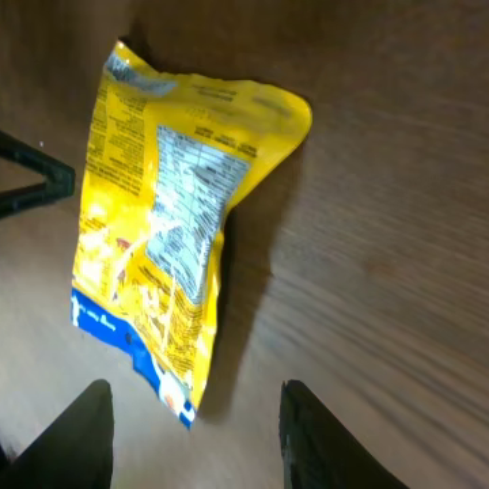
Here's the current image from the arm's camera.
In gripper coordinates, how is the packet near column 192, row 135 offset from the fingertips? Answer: Right: 0.0 cm; up: 3.5 cm; forward: 11.5 cm
